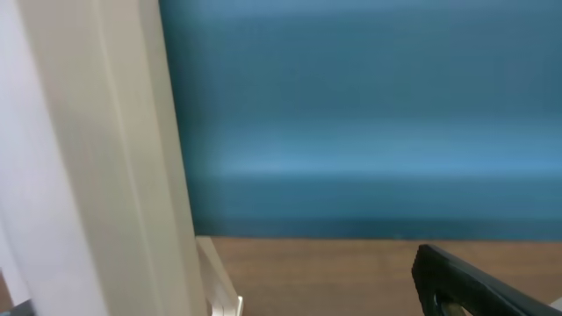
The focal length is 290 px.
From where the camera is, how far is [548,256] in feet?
1.01

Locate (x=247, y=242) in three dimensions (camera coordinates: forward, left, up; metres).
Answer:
(0.355, 0.040, -0.102)

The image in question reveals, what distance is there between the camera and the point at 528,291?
277 mm

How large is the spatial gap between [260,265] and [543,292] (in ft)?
0.92

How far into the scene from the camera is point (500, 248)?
0.32 metres

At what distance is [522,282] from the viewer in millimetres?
286

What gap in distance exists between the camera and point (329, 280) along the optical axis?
0.30 metres

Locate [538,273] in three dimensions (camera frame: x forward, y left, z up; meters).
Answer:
(0.293, -0.266, -0.117)

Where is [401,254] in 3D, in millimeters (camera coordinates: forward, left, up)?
(323, -138, -108)

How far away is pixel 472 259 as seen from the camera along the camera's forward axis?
311 mm

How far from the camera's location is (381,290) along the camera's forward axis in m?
0.29

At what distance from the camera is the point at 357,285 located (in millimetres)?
295

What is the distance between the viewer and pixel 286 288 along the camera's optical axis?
0.30 meters
